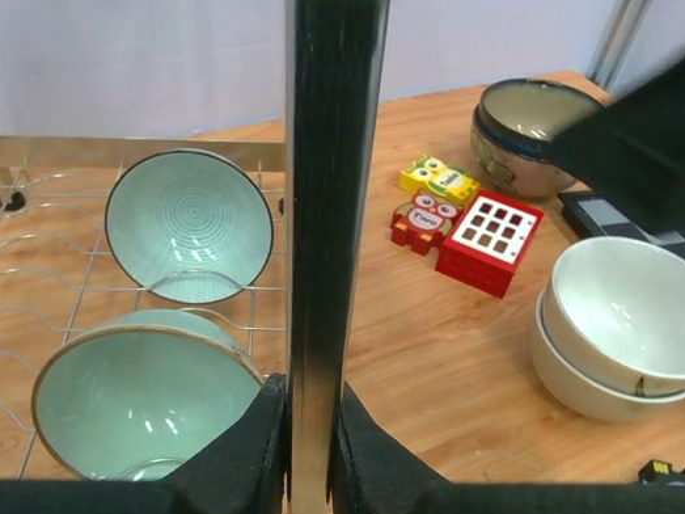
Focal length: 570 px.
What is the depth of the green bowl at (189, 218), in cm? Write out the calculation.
True size: about 11.2 cm
Edge pixels: (106, 226), (271, 226)
Apparent size = 271 - 106 = 165 px
Distance = focal length * true size / apparent size = 570 * 11.2 / 165 = 38.7 cm
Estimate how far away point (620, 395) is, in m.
0.345
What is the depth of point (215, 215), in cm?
39.1
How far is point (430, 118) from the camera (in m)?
0.674
